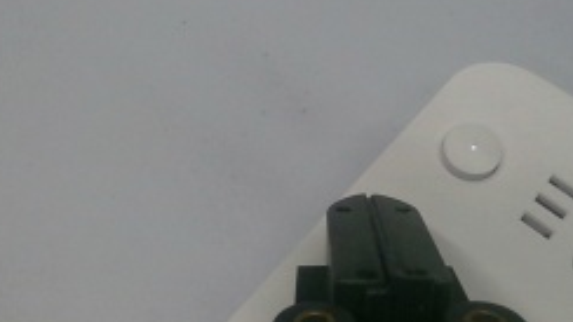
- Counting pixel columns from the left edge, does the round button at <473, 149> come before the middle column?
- no
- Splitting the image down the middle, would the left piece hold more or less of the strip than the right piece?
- less
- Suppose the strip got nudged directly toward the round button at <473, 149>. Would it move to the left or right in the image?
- left
